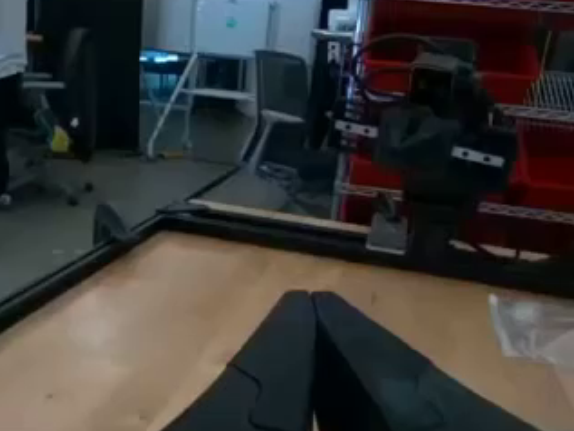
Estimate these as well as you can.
Depth check: which is nearer the camera, point x=124, y=95 or point x=53, y=192?
point x=53, y=192
Distance of point x=312, y=230 from the lens, in metres?
around 0.83 m
Please tell me the depth of point x=283, y=42 as seen from the camera. Give it in metres.
around 4.85 m
distance from camera to point x=363, y=67, in metres?
around 2.01 m
What's the distance between point x=283, y=42 and point x=53, y=192, in metres?
around 2.26 m
Tell me if point x=247, y=191 is nearer to the camera than 9 m. Yes or no?
yes
How far away does point x=538, y=299 sit from the point where this was shot, in metres?
around 0.72 m
